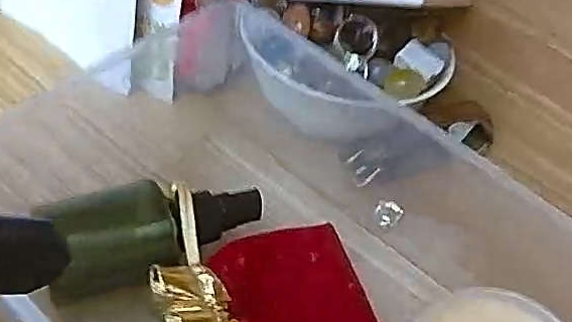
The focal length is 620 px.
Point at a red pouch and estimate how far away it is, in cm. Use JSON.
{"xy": [305, 317], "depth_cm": 23.7}
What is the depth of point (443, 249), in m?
0.273
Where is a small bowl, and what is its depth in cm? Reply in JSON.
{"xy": [315, 96], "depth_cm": 27.3}
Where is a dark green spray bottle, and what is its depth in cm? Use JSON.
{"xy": [129, 231], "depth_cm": 22.3}
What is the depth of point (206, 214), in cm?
24.3
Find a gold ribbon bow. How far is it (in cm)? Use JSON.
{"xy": [194, 312], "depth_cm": 21.3}
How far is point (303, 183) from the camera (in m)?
0.306
